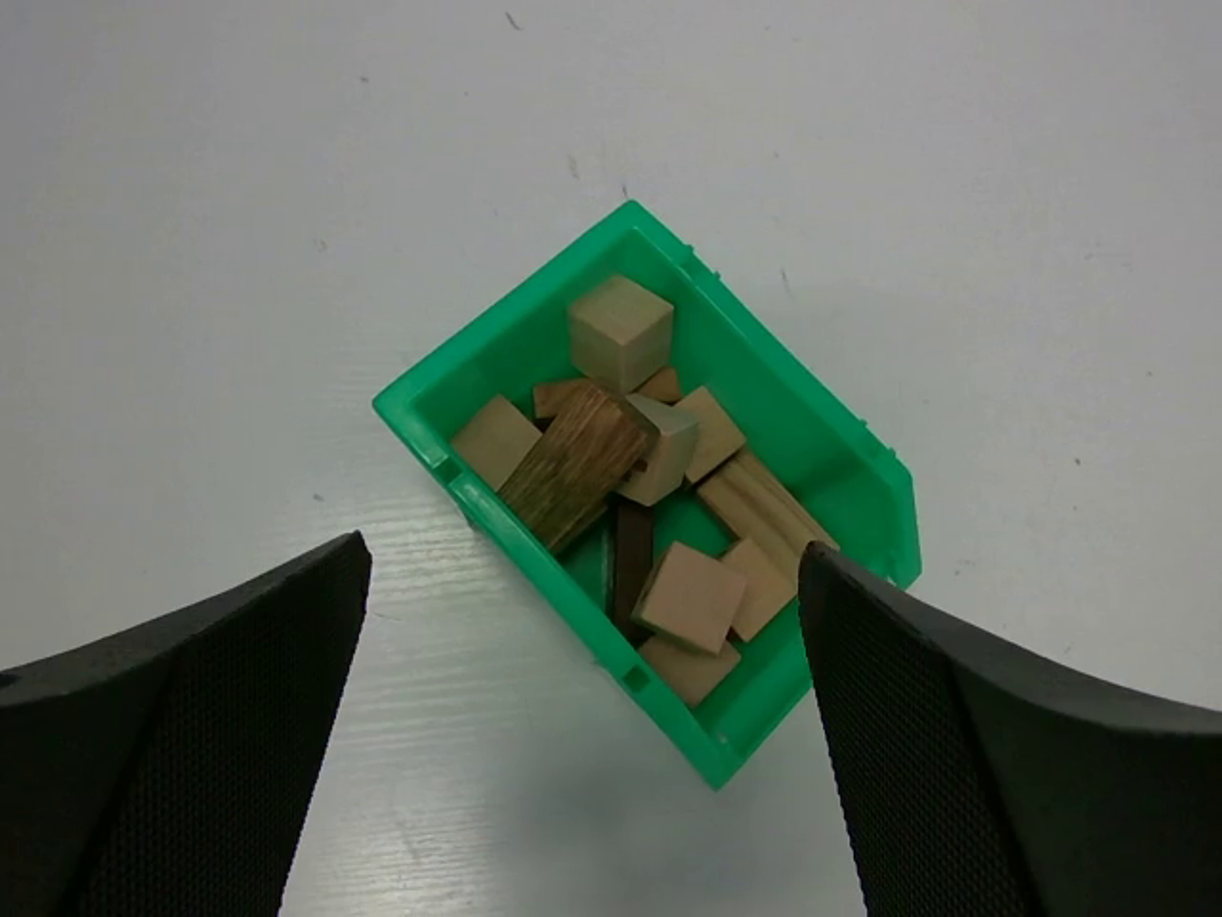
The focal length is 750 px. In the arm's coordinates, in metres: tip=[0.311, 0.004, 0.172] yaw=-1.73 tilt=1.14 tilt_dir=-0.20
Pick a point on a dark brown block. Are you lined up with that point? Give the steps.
Dark brown block: at (575, 469)
Spot straight below the gripper: (565, 590)
Offset right in the picture ≈ 0.003 m
Offset up in the picture ≈ 0.044 m
Picture right, in the arm's axes = (cos(yaw), sin(yaw)) = (cos(-1.73), sin(-1.73)) = (-0.159, -0.987)
Picture up, in the arm's axes = (-sin(yaw), cos(yaw)) = (0.987, -0.159)
Move = offset right × picture right + offset up × picture up = 0.003 × (-0.159, -0.987) + 0.044 × (0.987, -0.159) = (0.043, -0.010) m
New position = tip + move = (0.311, 0.004) + (0.043, -0.010) = (0.354, -0.006) m
Length of the move = √(0.043² + (-0.010)²) = 0.044 m
Lined up (within 0.02 m)? 0.044 ≥ 0.02, so no
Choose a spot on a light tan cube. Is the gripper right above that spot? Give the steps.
Light tan cube: at (621, 335)
Spot straight below the gripper: (565, 590)
Offset right in the picture ≈ 0.018 m
Offset up in the picture ≈ 0.094 m
Picture right, in the arm's axes = (cos(yaw), sin(yaw)) = (cos(-1.73), sin(-1.73)) = (-0.159, -0.987)
Picture up, in the arm's axes = (-sin(yaw), cos(yaw)) = (0.987, -0.159)
Move = offset right × picture right + offset up × picture up = 0.018 × (-0.159, -0.987) + 0.094 × (0.987, -0.159) = (0.090, -0.033) m
New position = tip + move = (0.311, 0.004) + (0.090, -0.033) = (0.401, -0.029) m
Length of the move = √(0.090² + (-0.033)²) = 0.096 m
Lined up (within 0.02 m)? 0.096 ≥ 0.02, so no
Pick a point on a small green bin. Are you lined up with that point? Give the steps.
Small green bin: at (812, 409)
Spot straight below the gripper: (565, 590)
Offset right in the picture ≈ 0.084 m
Offset up in the picture ≈ 0.064 m
Picture right, in the arm's axes = (cos(yaw), sin(yaw)) = (cos(-1.73), sin(-1.73)) = (-0.159, -0.987)
Picture up, in the arm's axes = (-sin(yaw), cos(yaw)) = (0.987, -0.159)
Move = offset right × picture right + offset up × picture up = 0.084 × (-0.159, -0.987) + 0.064 × (0.987, -0.159) = (0.050, -0.093) m
New position = tip + move = (0.311, 0.004) + (0.050, -0.093) = (0.361, -0.089) m
Length of the move = √(0.050² + (-0.093)²) = 0.106 m
Lined up (within 0.02 m)? 0.106 ≥ 0.02, so no
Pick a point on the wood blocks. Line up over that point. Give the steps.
Wood blocks: at (688, 598)
Spot straight below the gripper: (565, 590)
Offset right in the picture ≈ 0.042 m
Offset up in the picture ≈ 0.001 m
Picture right, in the arm's axes = (cos(yaw), sin(yaw)) = (cos(-1.73), sin(-1.73)) = (-0.159, -0.987)
Picture up, in the arm's axes = (-sin(yaw), cos(yaw)) = (0.987, -0.159)
Move = offset right × picture right + offset up × picture up = 0.042 × (-0.159, -0.987) + 0.001 × (0.987, -0.159) = (-0.006, -0.042) m
New position = tip + move = (0.311, 0.004) + (-0.006, -0.042) = (0.305, -0.038) m
Length of the move = √((-0.006)² + (-0.042)²) = 0.042 m
Lined up before moving (within 0.02 m)? 0.042 ≥ 0.02, so no
